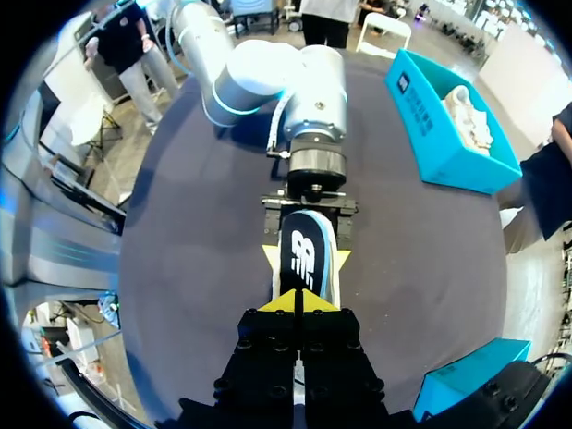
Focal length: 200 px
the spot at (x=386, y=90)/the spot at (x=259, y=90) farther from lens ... the spot at (x=386, y=90)
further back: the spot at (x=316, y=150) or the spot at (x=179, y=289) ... the spot at (x=179, y=289)
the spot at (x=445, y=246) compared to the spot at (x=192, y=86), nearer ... the spot at (x=445, y=246)
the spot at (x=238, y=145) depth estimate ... 37cm
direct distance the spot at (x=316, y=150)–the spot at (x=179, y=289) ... 31cm
